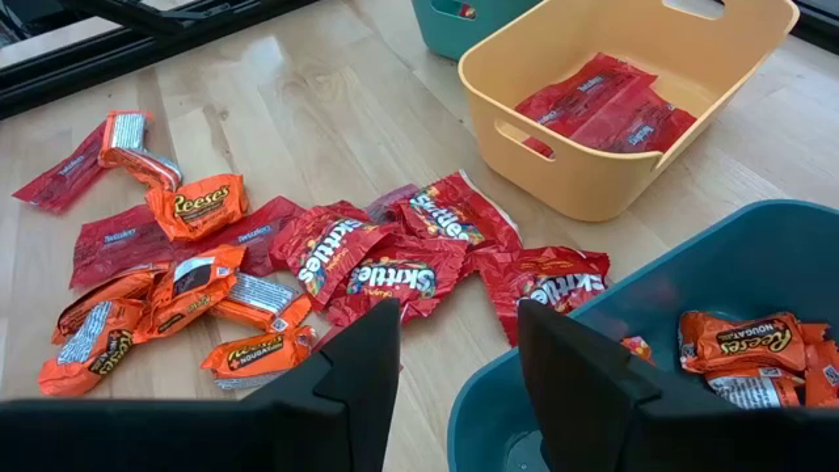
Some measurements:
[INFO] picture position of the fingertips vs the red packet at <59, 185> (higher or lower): lower
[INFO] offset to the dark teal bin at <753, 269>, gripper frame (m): right: 0.16, down: 0.04 and forward: 0.10
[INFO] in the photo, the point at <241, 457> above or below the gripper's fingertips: below
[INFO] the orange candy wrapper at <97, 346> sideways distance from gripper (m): left: 0.21
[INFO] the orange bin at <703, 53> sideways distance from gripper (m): right: 0.21
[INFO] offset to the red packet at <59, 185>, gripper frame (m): left: 0.34, down: 0.03 and forward: 0.28
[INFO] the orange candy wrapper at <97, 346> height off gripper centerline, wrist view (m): down: 0.10
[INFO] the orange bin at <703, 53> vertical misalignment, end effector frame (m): up: 0.08
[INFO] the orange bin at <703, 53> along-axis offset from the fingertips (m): 0.27
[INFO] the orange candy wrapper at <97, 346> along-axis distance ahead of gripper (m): 0.13
